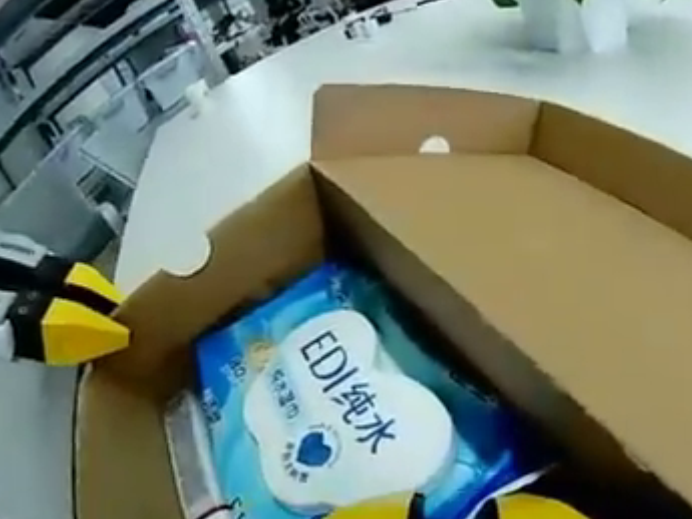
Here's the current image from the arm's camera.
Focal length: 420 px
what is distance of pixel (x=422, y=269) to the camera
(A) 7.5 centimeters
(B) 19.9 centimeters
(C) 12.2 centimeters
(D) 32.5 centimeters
C
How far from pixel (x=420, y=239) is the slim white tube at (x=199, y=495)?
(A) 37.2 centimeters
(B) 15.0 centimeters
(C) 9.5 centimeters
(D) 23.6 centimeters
B
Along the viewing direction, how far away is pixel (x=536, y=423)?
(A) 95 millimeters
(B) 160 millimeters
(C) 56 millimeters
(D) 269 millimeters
A
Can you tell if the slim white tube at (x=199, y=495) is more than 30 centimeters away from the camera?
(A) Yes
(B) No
B
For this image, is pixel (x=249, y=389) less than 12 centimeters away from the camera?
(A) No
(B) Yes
A
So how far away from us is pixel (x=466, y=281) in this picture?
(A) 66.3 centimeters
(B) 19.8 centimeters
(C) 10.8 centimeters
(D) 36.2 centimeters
C
